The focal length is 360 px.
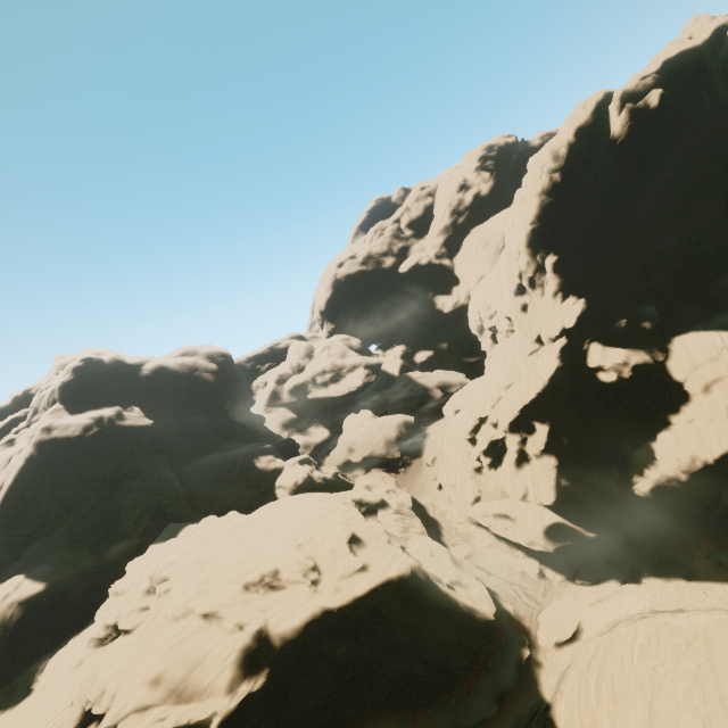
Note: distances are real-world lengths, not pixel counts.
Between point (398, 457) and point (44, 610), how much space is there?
166 feet

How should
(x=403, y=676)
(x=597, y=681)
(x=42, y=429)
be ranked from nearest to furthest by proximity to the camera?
1. (x=597, y=681)
2. (x=403, y=676)
3. (x=42, y=429)

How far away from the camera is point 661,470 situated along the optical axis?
31.3 meters

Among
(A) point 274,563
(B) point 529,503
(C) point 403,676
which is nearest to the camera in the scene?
(C) point 403,676

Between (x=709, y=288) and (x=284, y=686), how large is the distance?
50.3 metres

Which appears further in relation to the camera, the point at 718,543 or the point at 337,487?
the point at 337,487

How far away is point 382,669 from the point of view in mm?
27375

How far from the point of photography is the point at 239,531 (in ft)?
134

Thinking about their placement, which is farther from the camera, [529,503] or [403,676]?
[529,503]

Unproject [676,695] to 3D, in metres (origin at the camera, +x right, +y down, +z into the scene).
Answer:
(14.18, 15.06, 16.53)

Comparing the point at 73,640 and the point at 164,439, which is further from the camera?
the point at 164,439

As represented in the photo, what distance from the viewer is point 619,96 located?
113 ft

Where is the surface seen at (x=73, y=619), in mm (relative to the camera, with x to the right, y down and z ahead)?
(-29966, 26331, 37531)

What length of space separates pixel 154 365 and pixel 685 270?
80874 mm

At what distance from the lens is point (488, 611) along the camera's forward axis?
1264 inches

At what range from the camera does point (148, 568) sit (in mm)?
33781

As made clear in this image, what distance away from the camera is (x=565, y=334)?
39938mm

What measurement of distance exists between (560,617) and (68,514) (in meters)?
57.3

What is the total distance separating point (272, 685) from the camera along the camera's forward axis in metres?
23.5

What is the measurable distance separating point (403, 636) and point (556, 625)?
14014 millimetres

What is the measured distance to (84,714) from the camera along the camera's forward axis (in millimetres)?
24453

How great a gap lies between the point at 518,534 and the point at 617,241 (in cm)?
3304

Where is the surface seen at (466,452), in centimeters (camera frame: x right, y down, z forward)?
(1489, 1275, 5266)
